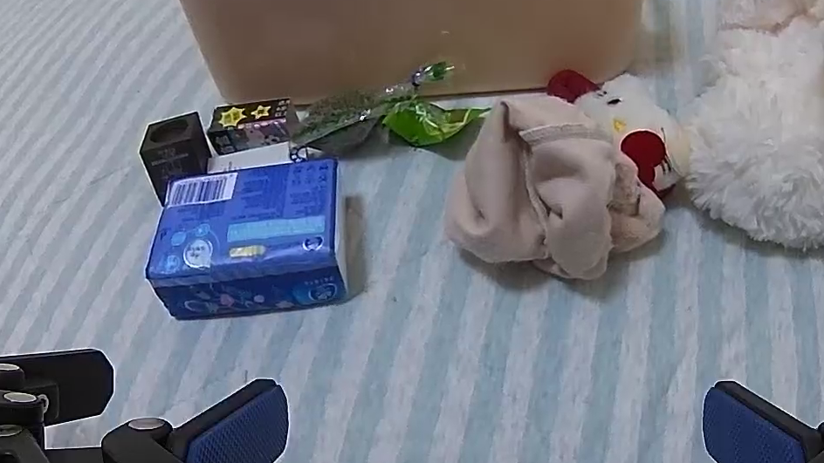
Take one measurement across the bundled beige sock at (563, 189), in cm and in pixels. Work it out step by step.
Actual size ~ 6.5 cm
Edges: (527, 261), (596, 127)
Size in the image = sqrt((596 - 527)**2 + (261 - 127)**2) = 151 px
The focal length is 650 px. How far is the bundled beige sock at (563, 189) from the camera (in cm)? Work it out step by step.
Distance from the camera = focal length * actual size / size in the image = 650 * 6.5 / 151 = 28.0 cm
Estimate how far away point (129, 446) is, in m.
0.078
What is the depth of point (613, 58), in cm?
38.4
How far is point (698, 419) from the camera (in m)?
0.260
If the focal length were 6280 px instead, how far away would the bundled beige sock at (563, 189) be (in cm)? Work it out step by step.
Distance from the camera = focal length * actual size / size in the image = 6280 * 6.5 / 151 = 270.3 cm
